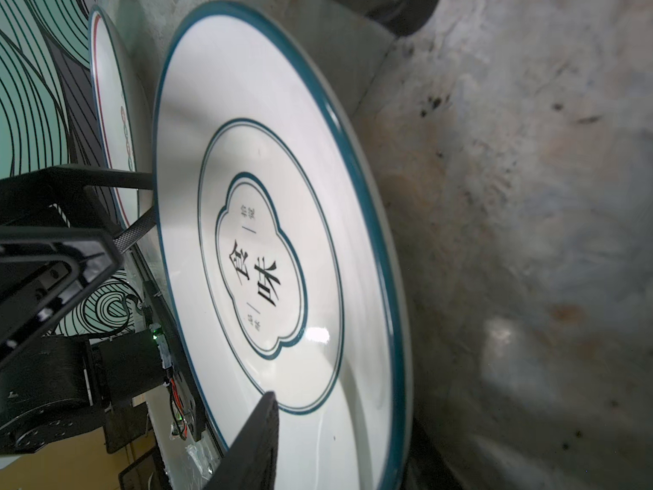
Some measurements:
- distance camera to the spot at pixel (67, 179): 18.4 centimeters
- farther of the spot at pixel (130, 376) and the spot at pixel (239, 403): The spot at pixel (130, 376)
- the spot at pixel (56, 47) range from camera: 39.5 centimeters
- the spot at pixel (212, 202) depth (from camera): 15.7 centimeters
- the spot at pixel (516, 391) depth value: 6.5 centimeters
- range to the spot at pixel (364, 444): 8.7 centimeters
